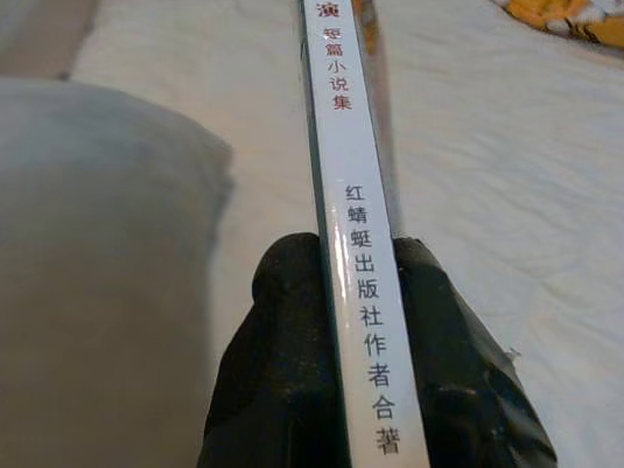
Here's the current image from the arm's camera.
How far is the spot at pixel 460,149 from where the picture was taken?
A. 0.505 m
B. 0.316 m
A.
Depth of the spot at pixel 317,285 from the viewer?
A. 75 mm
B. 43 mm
A.
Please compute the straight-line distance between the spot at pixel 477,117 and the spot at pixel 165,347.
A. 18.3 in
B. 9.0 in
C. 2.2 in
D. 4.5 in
A.
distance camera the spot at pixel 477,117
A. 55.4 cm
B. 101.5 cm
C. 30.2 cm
A.
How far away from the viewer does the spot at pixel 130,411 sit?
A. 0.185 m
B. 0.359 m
A.
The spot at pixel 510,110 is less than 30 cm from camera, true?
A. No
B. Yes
A.
